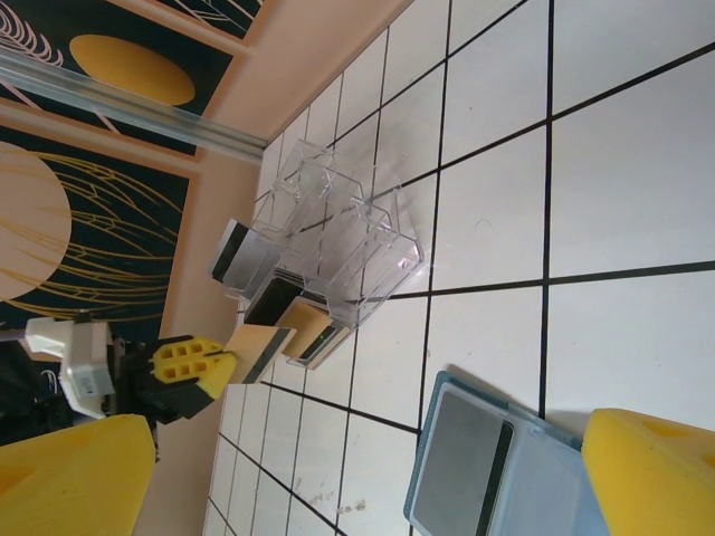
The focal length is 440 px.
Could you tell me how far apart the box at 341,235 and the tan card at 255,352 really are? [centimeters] 15.6 cm
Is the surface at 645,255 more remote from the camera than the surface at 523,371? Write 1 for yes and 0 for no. 0
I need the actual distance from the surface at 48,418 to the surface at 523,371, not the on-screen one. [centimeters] 36.4 cm
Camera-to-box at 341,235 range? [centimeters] 47.2 cm
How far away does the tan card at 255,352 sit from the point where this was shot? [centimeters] 38.9 cm
